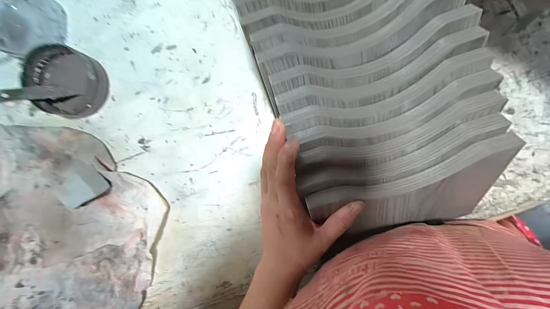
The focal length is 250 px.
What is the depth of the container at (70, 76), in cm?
35.3
